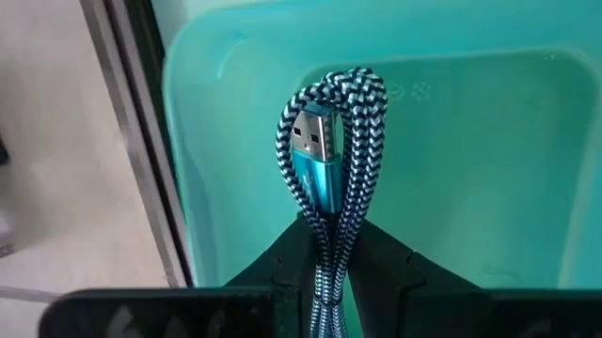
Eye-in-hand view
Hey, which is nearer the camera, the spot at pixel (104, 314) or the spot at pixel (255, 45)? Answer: The spot at pixel (104, 314) is closest.
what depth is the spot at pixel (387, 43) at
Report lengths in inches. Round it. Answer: It's roughly 4 inches from the lens.
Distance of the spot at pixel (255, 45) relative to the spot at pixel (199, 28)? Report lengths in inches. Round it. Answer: My estimate is 1 inch.
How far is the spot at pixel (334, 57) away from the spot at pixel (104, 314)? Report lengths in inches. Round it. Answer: Best guess: 4 inches.
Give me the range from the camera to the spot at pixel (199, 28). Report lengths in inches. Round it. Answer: Estimated at 5 inches.
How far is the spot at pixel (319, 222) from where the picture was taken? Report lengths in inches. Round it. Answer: The spot at pixel (319, 222) sits about 3 inches away.
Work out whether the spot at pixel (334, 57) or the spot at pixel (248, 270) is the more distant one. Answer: The spot at pixel (334, 57) is further.
